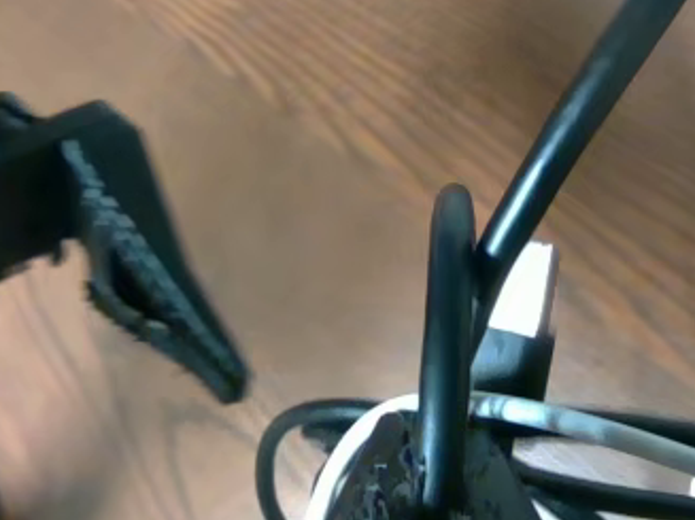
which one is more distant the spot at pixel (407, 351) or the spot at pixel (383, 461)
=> the spot at pixel (407, 351)
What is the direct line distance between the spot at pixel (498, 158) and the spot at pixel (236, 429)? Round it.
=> about 24cm
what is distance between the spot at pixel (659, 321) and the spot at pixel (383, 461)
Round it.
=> about 29cm
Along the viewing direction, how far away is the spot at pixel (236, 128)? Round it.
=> about 53cm
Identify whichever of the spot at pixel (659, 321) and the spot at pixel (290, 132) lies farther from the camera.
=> the spot at pixel (290, 132)
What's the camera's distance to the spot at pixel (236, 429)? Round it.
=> about 46cm
